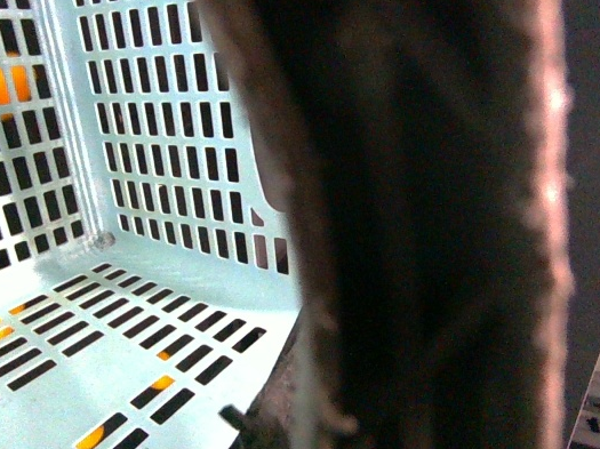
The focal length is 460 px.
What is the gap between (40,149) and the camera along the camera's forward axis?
12.05 inches

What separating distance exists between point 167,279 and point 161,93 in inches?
4.80

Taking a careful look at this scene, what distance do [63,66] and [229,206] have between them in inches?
5.77

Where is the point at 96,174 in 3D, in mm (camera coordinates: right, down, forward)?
(-146, -36, 323)

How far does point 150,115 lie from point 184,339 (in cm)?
14.6

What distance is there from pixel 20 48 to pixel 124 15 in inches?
3.02

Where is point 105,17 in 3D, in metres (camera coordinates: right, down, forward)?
(-0.123, -0.131, 0.281)

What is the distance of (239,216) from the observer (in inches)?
11.60

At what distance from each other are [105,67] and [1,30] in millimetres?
66

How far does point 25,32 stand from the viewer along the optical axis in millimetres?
288

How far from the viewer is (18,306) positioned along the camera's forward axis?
1.013 feet

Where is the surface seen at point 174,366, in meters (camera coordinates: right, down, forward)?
(-0.067, 0.076, 0.242)

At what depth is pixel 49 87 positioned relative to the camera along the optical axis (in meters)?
0.30

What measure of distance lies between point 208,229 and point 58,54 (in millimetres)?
153

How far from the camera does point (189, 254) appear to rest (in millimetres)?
318

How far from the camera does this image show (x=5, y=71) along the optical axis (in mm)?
286

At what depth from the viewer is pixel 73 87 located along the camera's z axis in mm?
302

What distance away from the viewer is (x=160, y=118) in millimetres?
294
